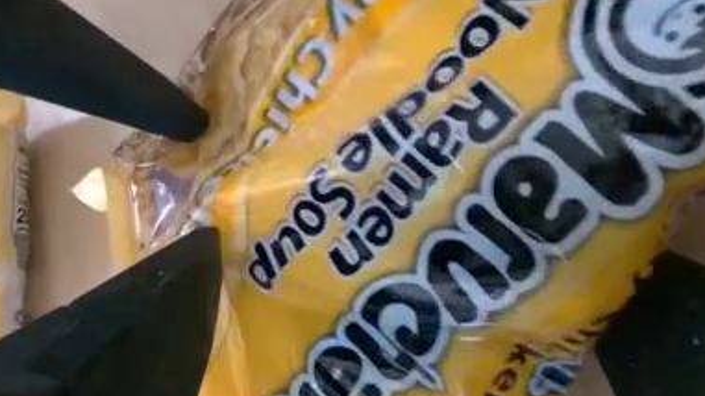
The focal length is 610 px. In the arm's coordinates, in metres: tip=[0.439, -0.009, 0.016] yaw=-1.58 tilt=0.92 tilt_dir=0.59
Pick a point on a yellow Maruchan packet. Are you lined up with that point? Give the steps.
Yellow Maruchan packet: pixel (530, 39)
Going straight down, the gripper lands at: (399, 257)
Offset right in the image ≈ 0.034 m
Offset up in the image ≈ 0.023 m
Image right, in the arm's axes = (cos(yaw), sin(yaw)) = (cos(-1.58), sin(-1.58)) = (-0.009, -1.000)
Image up, in the arm's axes = (-sin(yaw), cos(yaw)) = (1.000, -0.009)
Move = offset right × image right + offset up × image up = 0.034 × (-0.009, -1.000) + 0.023 × (1.000, -0.009) = (0.023, -0.034) m
New position = tip + move = (0.439, -0.009) + (0.023, -0.034) = (0.462, -0.043) m
Length of the move = √(0.023² + (-0.034)²) = 0.041 m
Lined up (within 0.02 m)? 0.041 ≥ 0.02, so no
